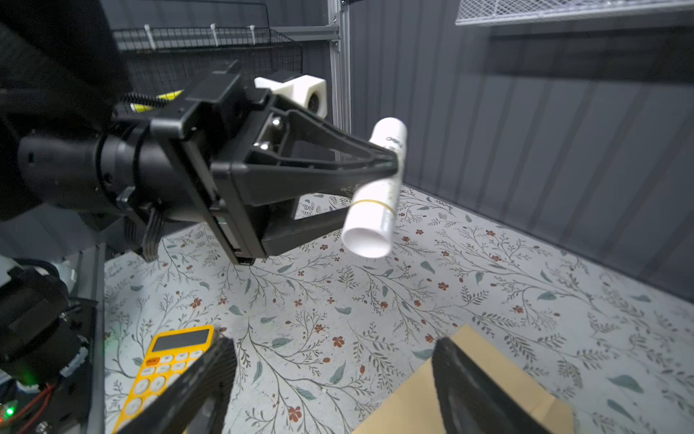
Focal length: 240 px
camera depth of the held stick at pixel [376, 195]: 121 millimeters.
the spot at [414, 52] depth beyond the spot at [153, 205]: 471 millimeters.
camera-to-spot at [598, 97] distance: 388 millimeters.
